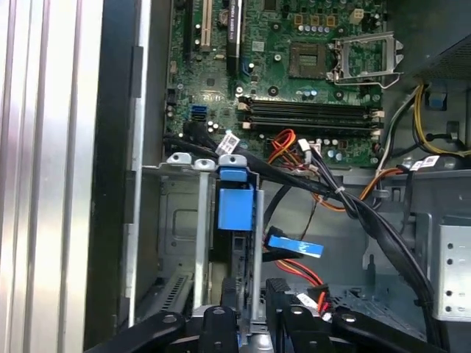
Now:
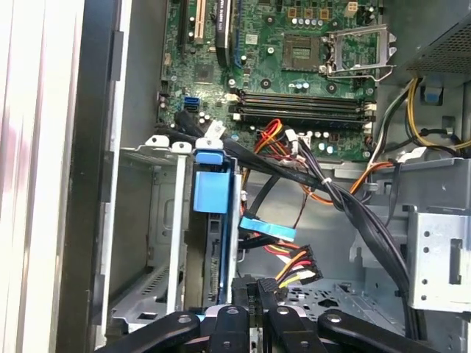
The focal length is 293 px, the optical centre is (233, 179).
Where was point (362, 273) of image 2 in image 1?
[372, 278]
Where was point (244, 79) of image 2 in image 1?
[252, 86]
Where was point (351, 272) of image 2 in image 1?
[361, 277]
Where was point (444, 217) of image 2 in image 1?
[467, 229]
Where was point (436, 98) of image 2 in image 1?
[441, 103]
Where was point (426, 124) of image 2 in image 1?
[431, 129]
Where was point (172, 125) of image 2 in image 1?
[180, 134]
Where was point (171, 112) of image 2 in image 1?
[179, 121]
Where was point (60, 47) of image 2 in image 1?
[60, 55]
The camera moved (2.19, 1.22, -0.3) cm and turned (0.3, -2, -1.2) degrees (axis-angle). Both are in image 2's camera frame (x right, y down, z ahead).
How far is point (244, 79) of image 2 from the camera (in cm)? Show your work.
In image 1: (252, 86)
Lens distortion: small
Without the rotation = (252, 86) rotated by (-0.3, 2, 1.2) degrees = (264, 88)
Shift in x = 264 − 244 = 20 px
Pixels from centre = 264 − 233 = 31 px
Depth = (focal length × move right − pixels from centre × move ahead) ÷ shift = (293 × 2.19 − 31 × (-0.3)) ÷ 20 = (641.67 − (-9.3)) ÷ 20 = 650.97 ÷ 20 = 32.5 cm
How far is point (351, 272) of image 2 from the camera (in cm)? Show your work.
In image 1: (361, 277)
Lens distortion: small
Without the rotation = (361, 277) rotated by (-0.3, 2, 1.2) degrees = (371, 283)
Shift in x = 371 − 351 = 20 px
Pixels from centre = 371 − 233 = 138 px
Depth = (focal length × move right − pixels from centre × move ahead) ÷ shift = (293 × 2.19 − 138 × (-0.3)) ÷ 20 = (641.67 − (-41.4)) ÷ 20 = 683.07 ÷ 20 = 34.2 cm
